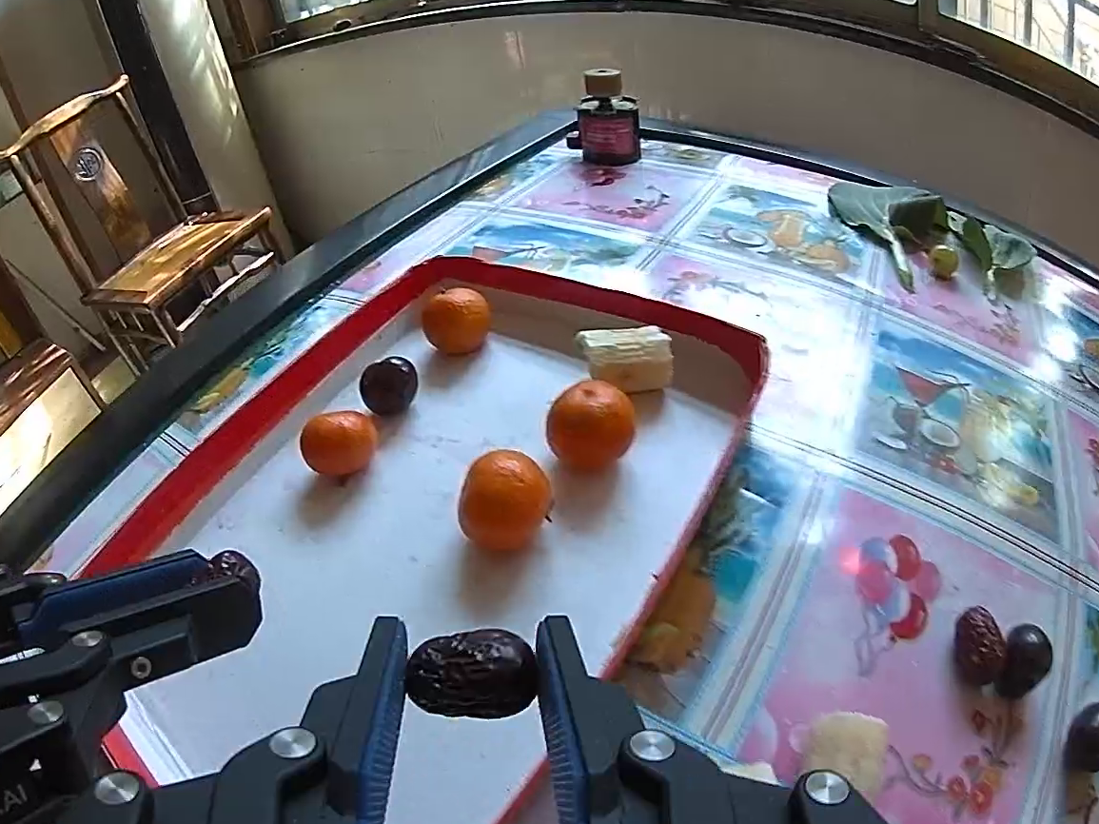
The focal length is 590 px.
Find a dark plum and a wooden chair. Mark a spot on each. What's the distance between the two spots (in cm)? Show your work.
Dark plum: pixel (389, 384), depth ≈ 26.9 cm
Wooden chair: pixel (170, 263), depth ≈ 121.7 cm
Difference in the image plane ≈ 84.7 cm
Depth difference = 121.7 - 26.9 = 94.8 cm
Distance = √(difference in the image plane² + depth difference²) = √(84.7² + 94.8²) = 127.1 cm
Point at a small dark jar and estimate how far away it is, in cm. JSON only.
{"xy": [608, 115], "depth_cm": 42.6}
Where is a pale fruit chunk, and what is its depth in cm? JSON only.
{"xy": [624, 358], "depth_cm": 24.4}
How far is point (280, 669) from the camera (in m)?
0.206
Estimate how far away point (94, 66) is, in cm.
114.5
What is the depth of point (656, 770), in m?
0.071
